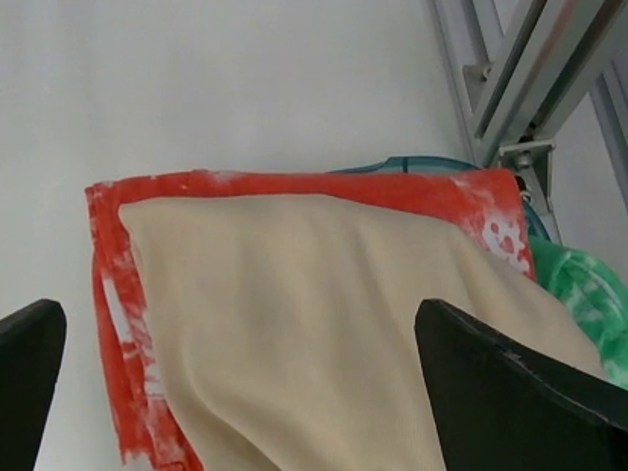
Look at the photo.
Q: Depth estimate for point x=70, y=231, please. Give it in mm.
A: Around 480 mm.
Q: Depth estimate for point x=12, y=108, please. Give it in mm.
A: Around 515 mm.
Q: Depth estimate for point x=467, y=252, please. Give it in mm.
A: Around 291 mm.
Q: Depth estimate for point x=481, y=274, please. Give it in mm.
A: Around 287 mm.
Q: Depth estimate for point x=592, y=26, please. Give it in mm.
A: Around 278 mm.
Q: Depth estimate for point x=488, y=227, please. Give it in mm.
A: Around 302 mm.
